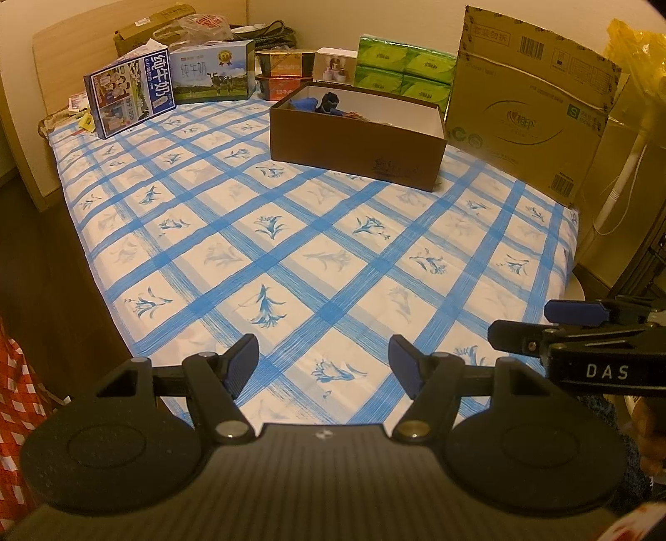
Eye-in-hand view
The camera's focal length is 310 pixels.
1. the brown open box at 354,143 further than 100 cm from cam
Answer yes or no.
no
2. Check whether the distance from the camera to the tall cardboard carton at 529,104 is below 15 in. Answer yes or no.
no
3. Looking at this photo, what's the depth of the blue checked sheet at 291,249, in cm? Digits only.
44.9
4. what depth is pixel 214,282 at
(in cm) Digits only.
39.8
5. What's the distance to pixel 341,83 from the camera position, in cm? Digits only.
79.7
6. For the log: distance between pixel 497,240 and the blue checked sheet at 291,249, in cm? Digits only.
36.3
